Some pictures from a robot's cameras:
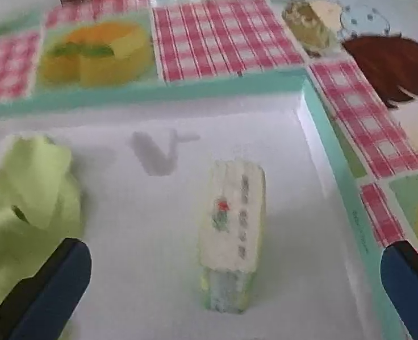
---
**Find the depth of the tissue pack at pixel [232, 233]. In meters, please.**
Roughly 0.126 m.

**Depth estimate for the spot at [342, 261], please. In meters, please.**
Roughly 0.181 m.

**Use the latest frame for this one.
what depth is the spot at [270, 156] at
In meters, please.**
That's 0.225 m.

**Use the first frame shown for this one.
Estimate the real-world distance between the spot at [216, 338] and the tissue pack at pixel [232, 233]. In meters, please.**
Best guess: 0.070 m.

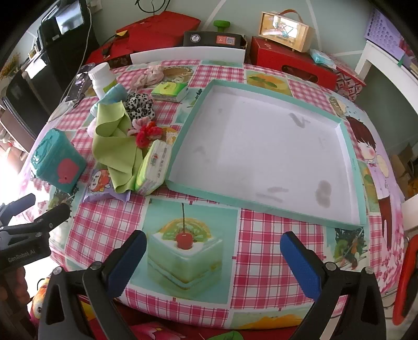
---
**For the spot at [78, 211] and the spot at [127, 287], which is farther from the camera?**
The spot at [78, 211] is deeper.

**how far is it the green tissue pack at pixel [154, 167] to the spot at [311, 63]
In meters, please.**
Straight line: 0.618 m.

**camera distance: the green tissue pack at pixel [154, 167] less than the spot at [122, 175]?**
yes

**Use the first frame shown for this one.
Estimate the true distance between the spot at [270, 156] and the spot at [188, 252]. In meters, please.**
About 0.083 m.

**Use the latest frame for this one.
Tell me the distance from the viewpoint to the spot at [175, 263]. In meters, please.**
0.162 m from the camera.

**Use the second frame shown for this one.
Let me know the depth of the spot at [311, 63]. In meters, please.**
That's 0.365 m.

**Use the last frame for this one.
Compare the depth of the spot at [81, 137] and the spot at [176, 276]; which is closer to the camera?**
The spot at [176, 276] is in front.

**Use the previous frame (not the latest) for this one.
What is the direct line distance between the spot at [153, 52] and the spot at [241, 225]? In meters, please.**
Around 0.215 m.

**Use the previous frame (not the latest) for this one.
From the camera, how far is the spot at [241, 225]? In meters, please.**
0.127 m or so.

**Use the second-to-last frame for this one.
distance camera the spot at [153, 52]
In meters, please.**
Roughly 0.293 m.

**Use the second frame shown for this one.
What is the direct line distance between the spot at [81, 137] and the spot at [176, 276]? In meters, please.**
Around 0.328 m, point to point.

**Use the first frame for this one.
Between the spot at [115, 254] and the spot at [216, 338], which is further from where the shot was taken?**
Probably the spot at [115, 254].

